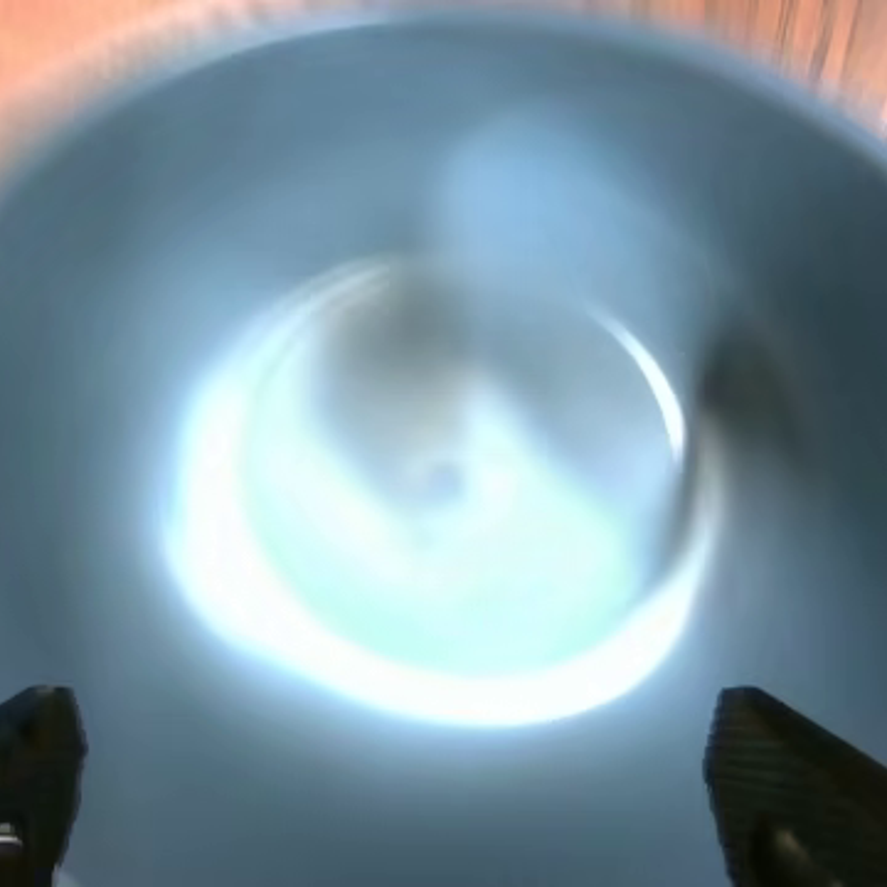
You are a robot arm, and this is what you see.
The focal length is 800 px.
For alignment with the bowl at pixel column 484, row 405, the direction of travel is right.
To be level with the bowl, the gripper must still advance three inches.
